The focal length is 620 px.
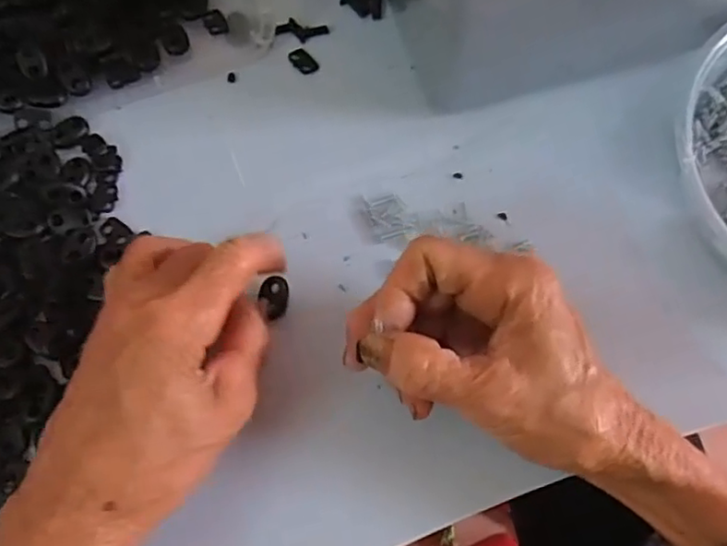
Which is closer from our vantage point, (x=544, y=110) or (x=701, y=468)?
(x=701, y=468)

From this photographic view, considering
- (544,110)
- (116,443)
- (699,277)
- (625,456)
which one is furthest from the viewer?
(544,110)

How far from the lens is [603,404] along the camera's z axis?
0.237m

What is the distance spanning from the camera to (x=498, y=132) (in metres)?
0.346

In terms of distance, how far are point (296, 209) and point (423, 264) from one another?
107 millimetres

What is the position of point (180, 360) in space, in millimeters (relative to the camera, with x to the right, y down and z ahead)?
(-68, 32, 227)

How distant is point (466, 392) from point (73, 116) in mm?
264

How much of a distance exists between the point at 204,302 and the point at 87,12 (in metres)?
0.218

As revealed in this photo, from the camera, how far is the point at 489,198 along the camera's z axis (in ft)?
1.098

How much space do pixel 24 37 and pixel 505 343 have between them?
12.04 inches

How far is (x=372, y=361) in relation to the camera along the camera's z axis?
245mm

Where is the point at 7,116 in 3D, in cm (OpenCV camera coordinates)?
(-19.3, -8.5, 33.5)

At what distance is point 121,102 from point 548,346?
0.265 m

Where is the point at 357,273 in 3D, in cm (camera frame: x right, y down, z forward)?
(-0.3, 0.0, 32.0)

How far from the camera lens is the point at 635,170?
32.7 cm

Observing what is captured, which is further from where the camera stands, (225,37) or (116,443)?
(225,37)

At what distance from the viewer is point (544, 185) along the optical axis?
335mm

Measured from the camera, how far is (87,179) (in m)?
0.329

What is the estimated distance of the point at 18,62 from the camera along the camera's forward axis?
336mm

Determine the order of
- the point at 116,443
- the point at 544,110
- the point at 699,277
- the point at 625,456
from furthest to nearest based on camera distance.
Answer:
1. the point at 544,110
2. the point at 699,277
3. the point at 625,456
4. the point at 116,443

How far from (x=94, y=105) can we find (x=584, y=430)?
0.985ft

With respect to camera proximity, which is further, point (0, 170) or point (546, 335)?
point (0, 170)

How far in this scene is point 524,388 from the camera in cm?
23.0
